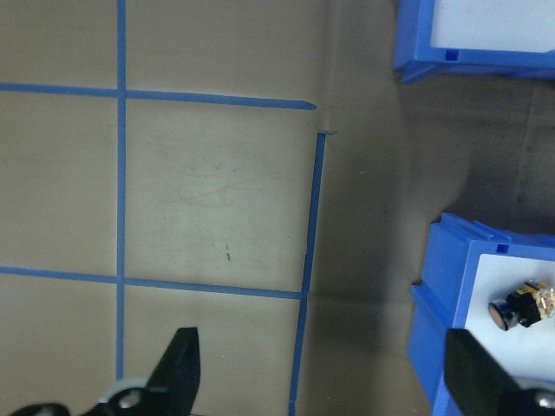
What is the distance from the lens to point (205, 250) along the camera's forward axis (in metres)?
0.509

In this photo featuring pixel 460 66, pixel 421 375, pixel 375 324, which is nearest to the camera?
pixel 460 66

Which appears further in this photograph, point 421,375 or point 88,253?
point 88,253

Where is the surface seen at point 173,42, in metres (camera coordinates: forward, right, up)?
(0.463, -0.124, 0.191)

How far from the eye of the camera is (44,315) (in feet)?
1.758

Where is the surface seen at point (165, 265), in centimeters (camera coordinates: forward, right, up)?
(51.5, -14.9, -7.4)

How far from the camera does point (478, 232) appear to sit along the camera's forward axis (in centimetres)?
39.3

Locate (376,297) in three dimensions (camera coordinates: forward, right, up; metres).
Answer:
(0.510, 0.122, -0.114)

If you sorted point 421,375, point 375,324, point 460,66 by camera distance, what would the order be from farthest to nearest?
point 375,324 > point 421,375 > point 460,66

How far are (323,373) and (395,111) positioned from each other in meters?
0.349

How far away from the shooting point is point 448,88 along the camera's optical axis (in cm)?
45.9

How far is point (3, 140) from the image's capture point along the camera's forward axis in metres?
0.494

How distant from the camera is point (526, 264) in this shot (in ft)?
1.521

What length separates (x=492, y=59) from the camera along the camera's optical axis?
36.2 centimetres

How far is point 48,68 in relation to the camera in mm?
475

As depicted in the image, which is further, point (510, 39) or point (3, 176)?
point (3, 176)

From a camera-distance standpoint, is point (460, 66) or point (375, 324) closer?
point (460, 66)

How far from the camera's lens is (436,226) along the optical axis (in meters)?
0.469

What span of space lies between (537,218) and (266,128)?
343mm

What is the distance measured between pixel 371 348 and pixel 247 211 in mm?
241

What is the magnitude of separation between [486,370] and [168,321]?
478 mm

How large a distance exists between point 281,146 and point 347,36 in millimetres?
143

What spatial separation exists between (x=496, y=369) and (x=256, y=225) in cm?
39.9
